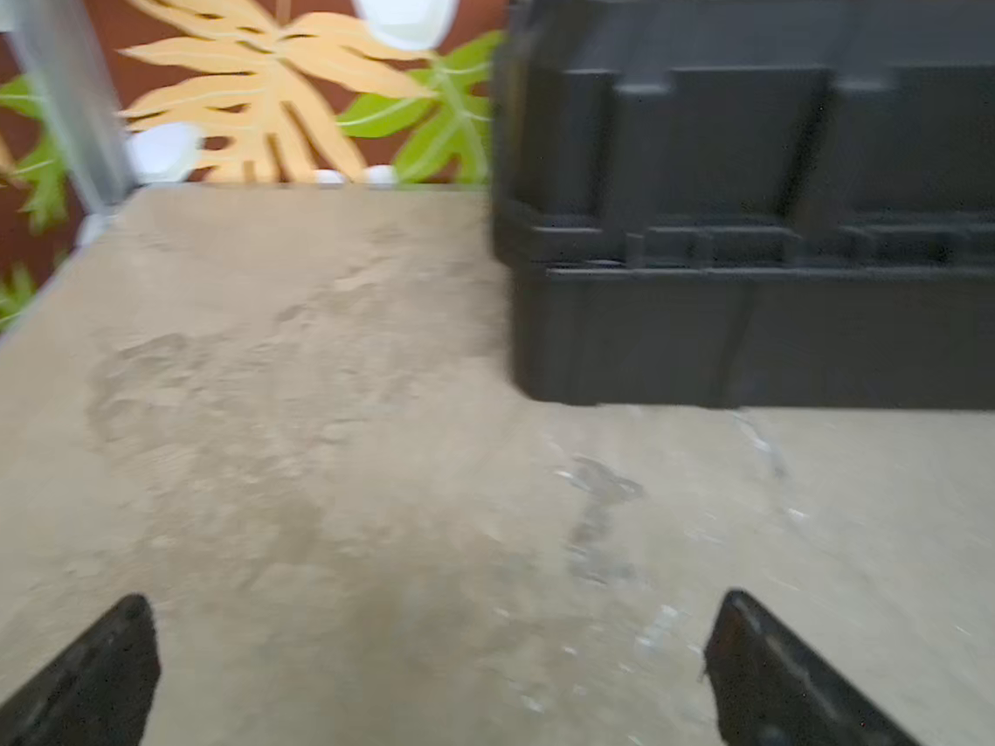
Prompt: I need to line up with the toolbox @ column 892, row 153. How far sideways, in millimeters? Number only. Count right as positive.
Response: +159

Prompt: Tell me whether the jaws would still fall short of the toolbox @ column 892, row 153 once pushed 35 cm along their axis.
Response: Nope.

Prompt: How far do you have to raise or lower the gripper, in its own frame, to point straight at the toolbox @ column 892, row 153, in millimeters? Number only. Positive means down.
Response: -36

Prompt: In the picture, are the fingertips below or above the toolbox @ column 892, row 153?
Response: Below.

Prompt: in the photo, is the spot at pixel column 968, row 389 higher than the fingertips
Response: Yep.

